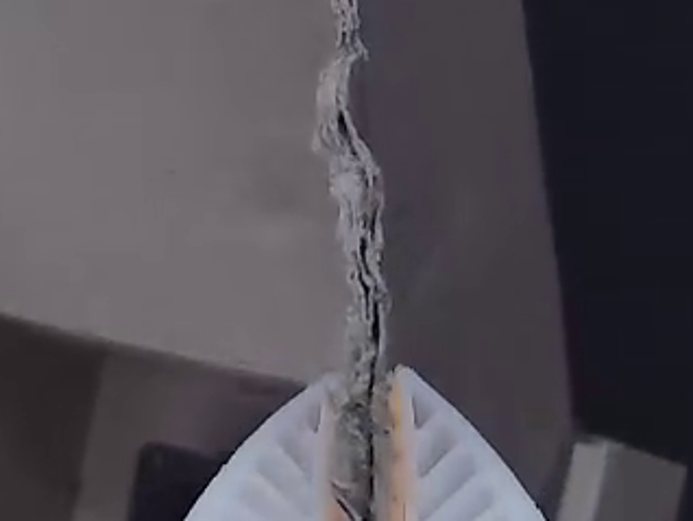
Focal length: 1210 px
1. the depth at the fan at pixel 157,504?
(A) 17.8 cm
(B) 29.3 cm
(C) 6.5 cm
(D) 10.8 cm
(B) 29.3 cm
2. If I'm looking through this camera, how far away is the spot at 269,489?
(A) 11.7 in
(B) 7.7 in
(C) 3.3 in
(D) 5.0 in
(D) 5.0 in
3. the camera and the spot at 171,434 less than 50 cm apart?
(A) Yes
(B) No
(A) Yes
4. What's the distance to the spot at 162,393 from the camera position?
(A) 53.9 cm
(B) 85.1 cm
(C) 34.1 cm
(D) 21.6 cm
(C) 34.1 cm
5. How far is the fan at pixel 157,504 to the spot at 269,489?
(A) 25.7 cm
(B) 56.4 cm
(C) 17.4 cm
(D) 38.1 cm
(C) 17.4 cm
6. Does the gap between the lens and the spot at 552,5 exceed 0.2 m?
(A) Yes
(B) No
(A) Yes
